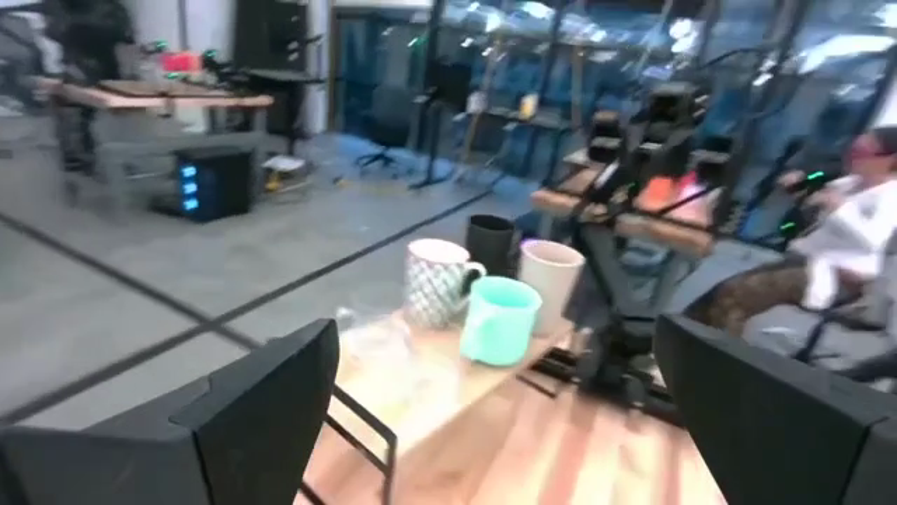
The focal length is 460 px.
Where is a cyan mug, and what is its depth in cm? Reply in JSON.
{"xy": [502, 289], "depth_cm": 60.3}
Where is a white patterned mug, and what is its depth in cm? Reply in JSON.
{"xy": [440, 265], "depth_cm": 59.1}
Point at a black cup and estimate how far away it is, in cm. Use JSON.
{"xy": [491, 243], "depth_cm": 67.1}
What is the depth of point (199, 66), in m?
3.406
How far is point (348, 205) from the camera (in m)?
4.087
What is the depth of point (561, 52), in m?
4.286
